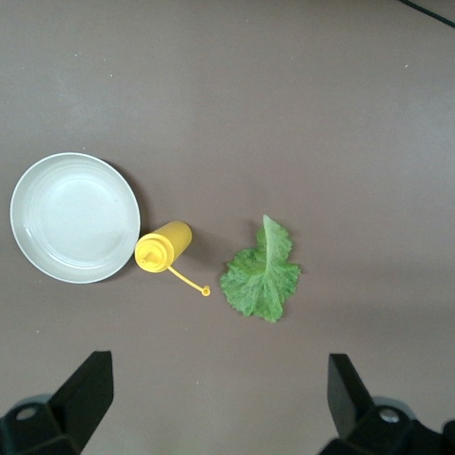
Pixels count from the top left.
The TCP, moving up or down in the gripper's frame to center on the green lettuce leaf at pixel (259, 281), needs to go 7 centimetres down.
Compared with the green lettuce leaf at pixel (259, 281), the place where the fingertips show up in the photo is lower.
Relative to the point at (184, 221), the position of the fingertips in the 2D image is lower.
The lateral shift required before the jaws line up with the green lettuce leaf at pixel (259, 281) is 3 centimetres to the right.
